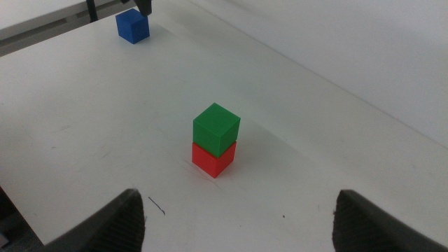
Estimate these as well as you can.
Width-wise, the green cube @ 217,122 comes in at 67 mm.
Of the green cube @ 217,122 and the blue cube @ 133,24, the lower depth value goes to the green cube.
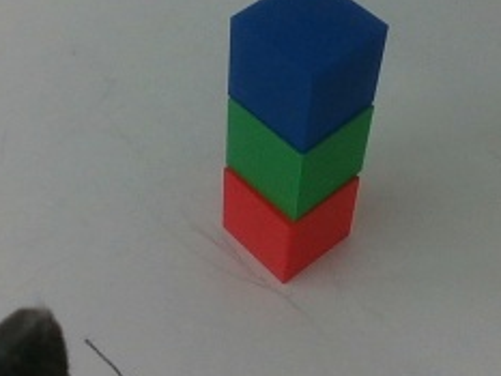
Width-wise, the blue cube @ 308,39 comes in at 72 mm.
